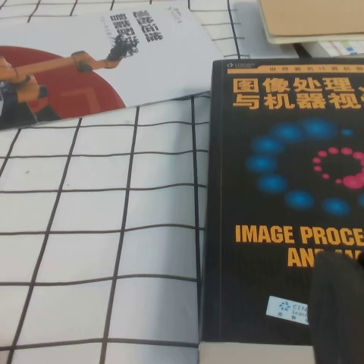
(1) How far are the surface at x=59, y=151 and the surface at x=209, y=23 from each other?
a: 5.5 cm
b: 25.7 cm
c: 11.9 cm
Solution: b
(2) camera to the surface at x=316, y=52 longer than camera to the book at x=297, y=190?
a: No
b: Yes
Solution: b
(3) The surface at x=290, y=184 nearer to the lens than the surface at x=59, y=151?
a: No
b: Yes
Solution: b
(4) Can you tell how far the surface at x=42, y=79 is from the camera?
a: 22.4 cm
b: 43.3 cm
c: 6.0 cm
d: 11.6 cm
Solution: b
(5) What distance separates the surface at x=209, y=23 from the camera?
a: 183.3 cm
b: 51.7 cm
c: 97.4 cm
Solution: b
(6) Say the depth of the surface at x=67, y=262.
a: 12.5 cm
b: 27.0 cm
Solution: b
